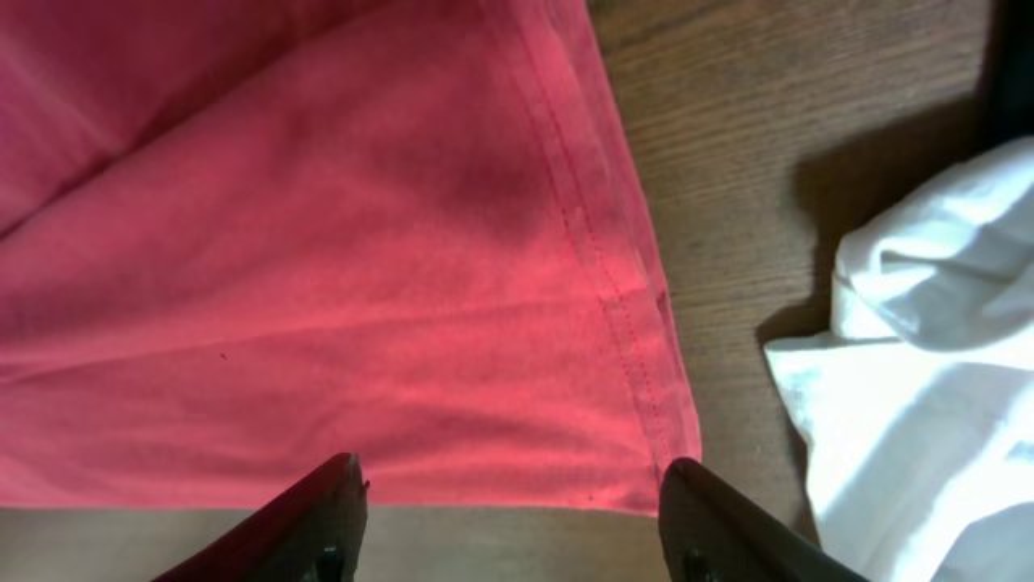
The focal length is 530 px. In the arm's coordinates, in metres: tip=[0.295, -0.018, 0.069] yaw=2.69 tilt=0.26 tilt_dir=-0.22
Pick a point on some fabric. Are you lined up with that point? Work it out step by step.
Fabric: at (332, 265)
Where the gripper would land: (574, 295)
Offset right in the image: about -0.077 m
Offset up in the image: about 0.004 m
Image right, in the arm's axes = (cos(yaw), sin(yaw)) = (cos(2.69), sin(2.69)) = (-0.900, 0.436)
Image up, in the arm's axes = (-sin(yaw), cos(yaw)) = (-0.436, -0.900)
Move = offset right * image right + offset up * image up = -0.077 * (-0.900, 0.436) + 0.004 * (-0.436, -0.900) = (0.068, -0.037) m
Target = tip + move = (0.295, -0.018) + (0.068, -0.037) = (0.363, -0.055) m
Length of the move = sqrt(0.068^2 + (-0.037)^2) = 0.077 m
Lined up (within 0.02 m)? 0.077 >= 0.02, so no
